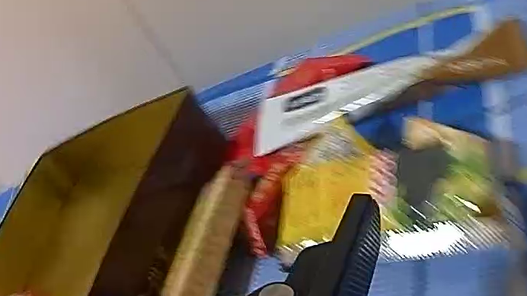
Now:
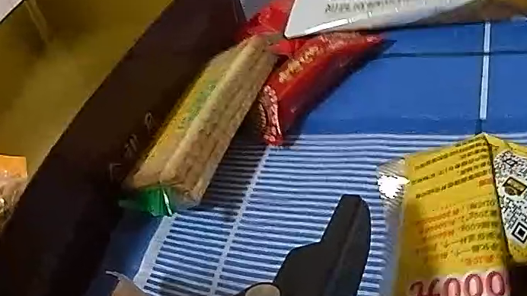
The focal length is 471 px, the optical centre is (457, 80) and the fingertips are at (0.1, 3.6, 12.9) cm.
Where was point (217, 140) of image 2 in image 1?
[212, 263]
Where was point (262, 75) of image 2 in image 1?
[239, 199]
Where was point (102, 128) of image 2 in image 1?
[127, 266]
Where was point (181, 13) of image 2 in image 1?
[170, 150]
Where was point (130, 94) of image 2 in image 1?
[142, 232]
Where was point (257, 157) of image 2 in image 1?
[248, 271]
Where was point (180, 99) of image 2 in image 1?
[183, 230]
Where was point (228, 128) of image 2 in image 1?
[220, 251]
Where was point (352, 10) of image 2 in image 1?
[306, 119]
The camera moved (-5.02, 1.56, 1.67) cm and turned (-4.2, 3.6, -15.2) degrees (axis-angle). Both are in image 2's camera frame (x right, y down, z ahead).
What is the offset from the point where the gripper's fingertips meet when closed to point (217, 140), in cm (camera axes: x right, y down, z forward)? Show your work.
In image 1: (212, 263)
Lens distortion: too large to triangulate
Estimated depth ≈ 17.4 cm
Right of the camera ≈ -9.8 cm
Down from the camera ≈ 2.4 cm
Offset = (right, down, depth) − fingertips = (-9.8, 2.4, 17.4) − (0.1, 3.6, 12.9) = (-9.9, -1.2, 4.5) cm
Would the fingertips close on that exact spot? no
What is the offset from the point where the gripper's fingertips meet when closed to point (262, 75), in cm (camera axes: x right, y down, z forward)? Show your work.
In image 1: (239, 199)
Lens distortion: too large to triangulate
Estimated depth ≈ 20.4 cm
Right of the camera ≈ -9.0 cm
Down from the camera ≈ -0.2 cm
Offset = (right, down, depth) − fingertips = (-9.0, -0.2, 20.4) − (0.1, 3.6, 12.9) = (-9.1, -3.8, 7.5) cm
Would the fingertips close on that exact spot? no
